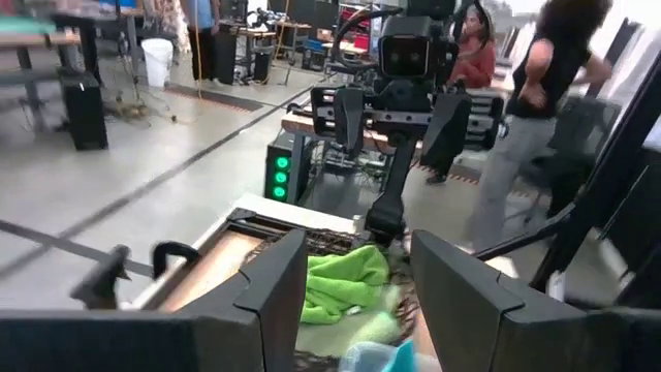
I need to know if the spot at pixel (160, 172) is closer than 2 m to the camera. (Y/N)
N
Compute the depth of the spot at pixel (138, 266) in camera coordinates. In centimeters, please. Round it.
188 cm
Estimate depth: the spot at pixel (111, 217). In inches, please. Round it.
87 in
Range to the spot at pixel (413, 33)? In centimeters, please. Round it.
31 cm
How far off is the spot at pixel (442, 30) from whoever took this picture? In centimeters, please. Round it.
34 cm
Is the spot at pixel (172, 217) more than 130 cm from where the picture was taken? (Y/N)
Y
